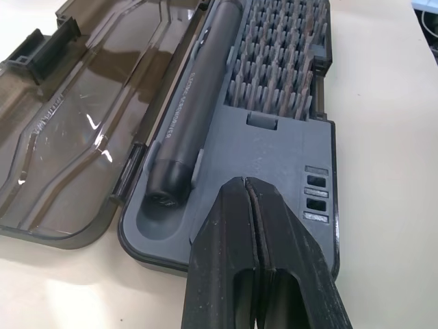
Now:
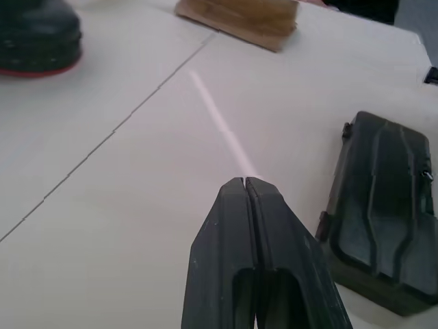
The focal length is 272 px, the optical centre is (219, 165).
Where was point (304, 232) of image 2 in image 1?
on the gripper
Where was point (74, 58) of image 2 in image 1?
out of view
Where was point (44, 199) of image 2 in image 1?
out of view
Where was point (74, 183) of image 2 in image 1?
out of view
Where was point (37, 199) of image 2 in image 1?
out of view
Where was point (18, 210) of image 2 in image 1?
out of view
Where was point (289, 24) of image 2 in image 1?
out of view
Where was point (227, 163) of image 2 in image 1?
out of view
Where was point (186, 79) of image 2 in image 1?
out of view
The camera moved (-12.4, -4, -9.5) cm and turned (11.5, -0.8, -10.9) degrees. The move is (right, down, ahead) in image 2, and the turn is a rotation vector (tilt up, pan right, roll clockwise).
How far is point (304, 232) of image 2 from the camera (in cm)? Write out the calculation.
Same point in image 1: it moves with the camera, so can't triangulate
Depth by eye ~ 6.7 cm
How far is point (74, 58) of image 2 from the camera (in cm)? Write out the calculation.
Same point in image 1: out of view, so can't triangulate
Depth by eye ~ 30.7 cm
